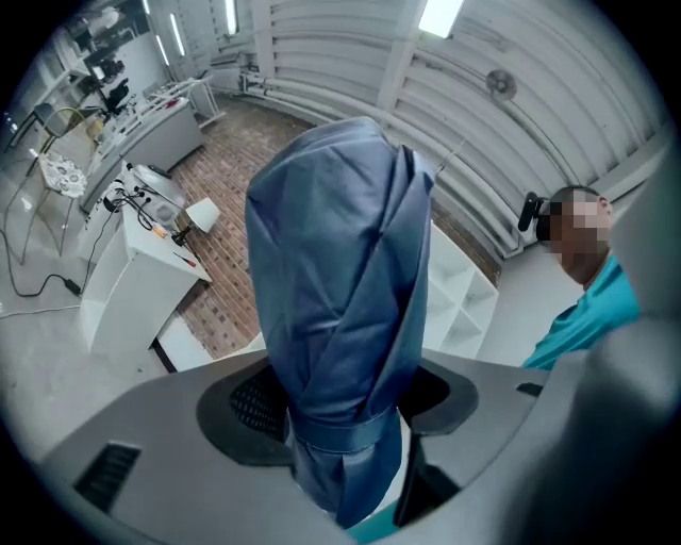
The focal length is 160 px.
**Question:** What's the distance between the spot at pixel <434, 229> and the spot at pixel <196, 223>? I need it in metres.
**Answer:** It's about 1.447 metres.

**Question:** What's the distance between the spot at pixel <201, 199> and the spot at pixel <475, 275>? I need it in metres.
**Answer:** It's about 2.152 metres.

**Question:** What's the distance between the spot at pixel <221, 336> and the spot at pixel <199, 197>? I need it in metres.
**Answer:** It's about 1.179 metres.

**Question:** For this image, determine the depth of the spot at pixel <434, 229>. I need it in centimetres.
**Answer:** About 87.5 centimetres from the camera.

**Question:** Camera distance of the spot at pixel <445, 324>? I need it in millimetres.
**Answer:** Roughly 721 millimetres from the viewpoint.

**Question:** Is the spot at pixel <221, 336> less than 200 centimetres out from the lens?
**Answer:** Yes.

